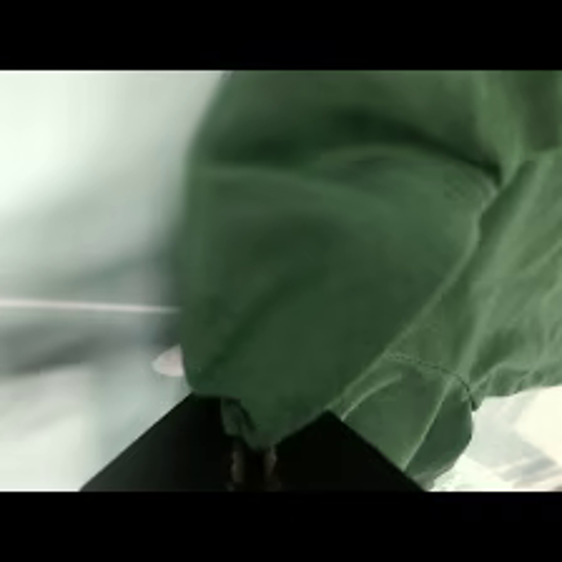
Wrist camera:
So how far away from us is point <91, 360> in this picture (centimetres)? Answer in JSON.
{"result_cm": 14}
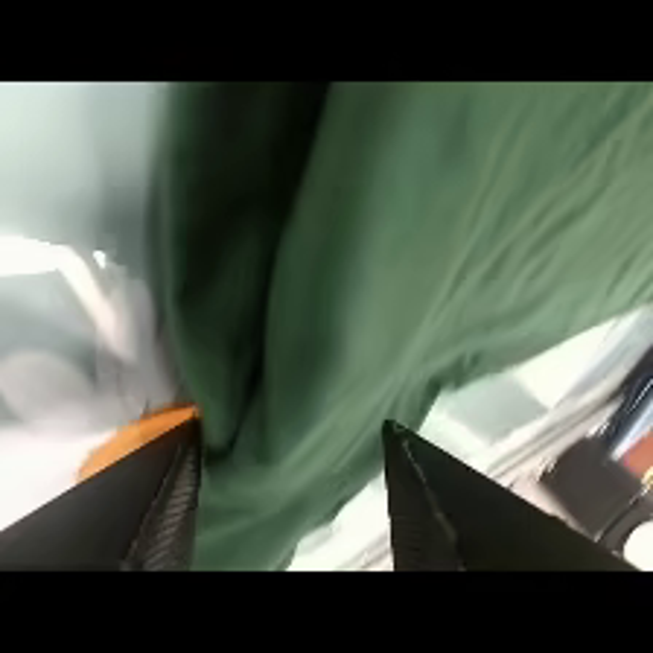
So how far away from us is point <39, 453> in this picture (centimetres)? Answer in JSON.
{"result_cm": 14}
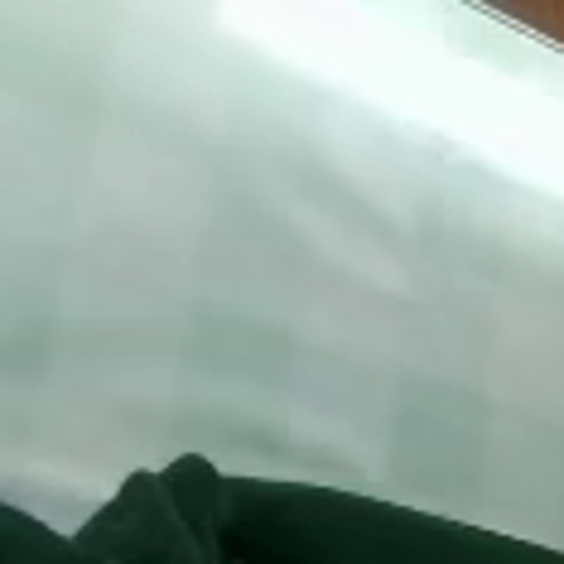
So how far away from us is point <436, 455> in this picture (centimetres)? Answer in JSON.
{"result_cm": 38}
